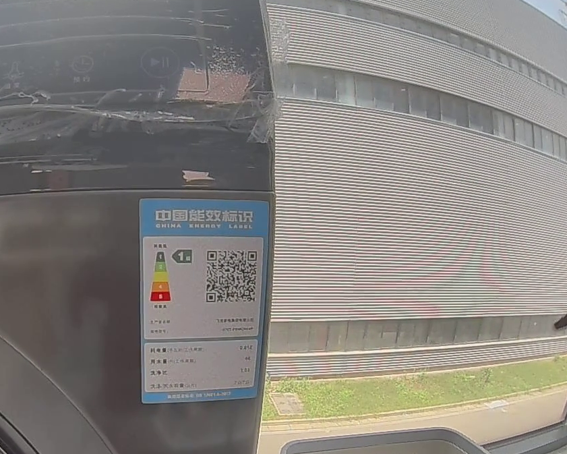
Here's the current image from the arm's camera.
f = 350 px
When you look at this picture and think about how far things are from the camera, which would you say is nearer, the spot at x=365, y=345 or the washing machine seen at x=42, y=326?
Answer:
the washing machine seen at x=42, y=326
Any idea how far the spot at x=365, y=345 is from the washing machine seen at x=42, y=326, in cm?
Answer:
108.5 cm
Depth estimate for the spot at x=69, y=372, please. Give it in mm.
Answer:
146 mm
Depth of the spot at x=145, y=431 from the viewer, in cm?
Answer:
16.1 cm
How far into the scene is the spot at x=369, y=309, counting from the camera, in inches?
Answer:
42.1 in
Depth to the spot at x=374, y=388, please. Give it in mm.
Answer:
1095 mm
